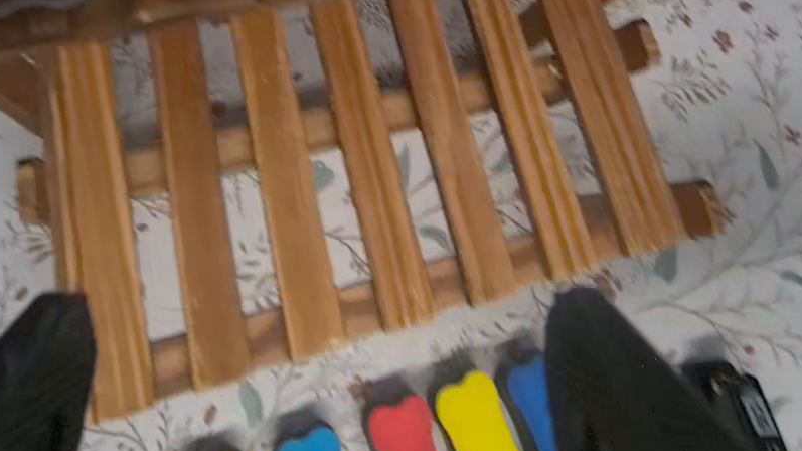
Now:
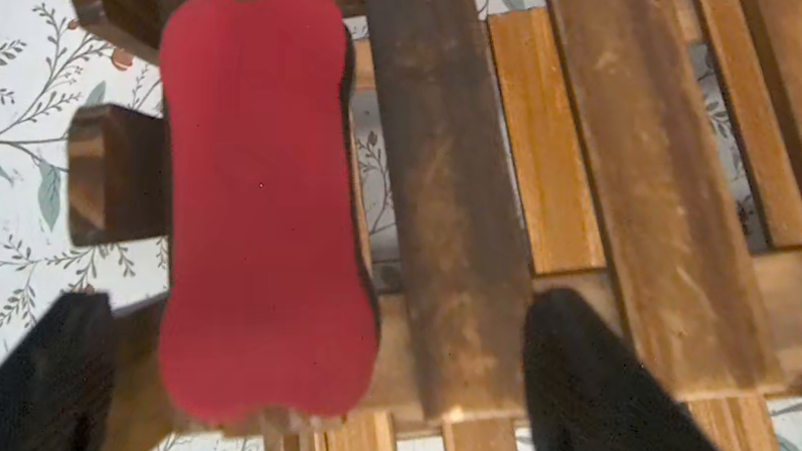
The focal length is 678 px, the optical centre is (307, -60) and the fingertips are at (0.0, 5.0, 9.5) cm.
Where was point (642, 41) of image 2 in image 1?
out of view
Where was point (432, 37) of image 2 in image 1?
out of view
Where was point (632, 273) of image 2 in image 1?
out of view
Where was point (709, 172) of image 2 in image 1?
out of view
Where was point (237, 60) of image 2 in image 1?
out of view
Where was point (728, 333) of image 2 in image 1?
out of view
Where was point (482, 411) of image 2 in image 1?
[160, 10]
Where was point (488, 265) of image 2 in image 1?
out of view
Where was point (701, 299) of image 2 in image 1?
out of view
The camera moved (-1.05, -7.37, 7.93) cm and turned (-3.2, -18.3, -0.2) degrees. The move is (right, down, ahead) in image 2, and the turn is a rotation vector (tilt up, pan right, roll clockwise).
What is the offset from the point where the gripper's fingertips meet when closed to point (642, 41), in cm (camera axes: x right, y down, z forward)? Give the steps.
In image 1: out of view, so can't triangulate
Depth ≈ 14.3 cm
Right of the camera = (x - centre x) × depth / focal length = (642 - 307) × 14.3 / 678 = 7.1 cm
Down from the camera = (y - centre y) × depth / focal length = (41 - (-60)) × 14.3 / 678 = 2.1 cm
From the fingertips = (right, down, depth) - fingertips = (7.1, 2.1, 14.3) - (0.0, 5.0, 9.5) = (7.1, -2.9, 4.8) cm
Would the fingertips close on that exact spot? no
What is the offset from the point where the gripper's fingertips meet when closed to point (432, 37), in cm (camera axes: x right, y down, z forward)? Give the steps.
In image 1: out of view, so can't triangulate
Depth ≈ 14.8 cm
Right of the camera = (x - centre x) × depth / focal length = (432 - 307) × 14.8 / 678 = 2.7 cm
Down from the camera = (y - centre y) × depth / focal length = (37 - (-60)) × 14.8 / 678 = 2.1 cm
From the fingertips = (right, down, depth) - fingertips = (2.7, 2.1, 14.8) - (0.0, 5.0, 9.5) = (2.7, -2.9, 5.3) cm
Would the fingertips close on that exact spot? no
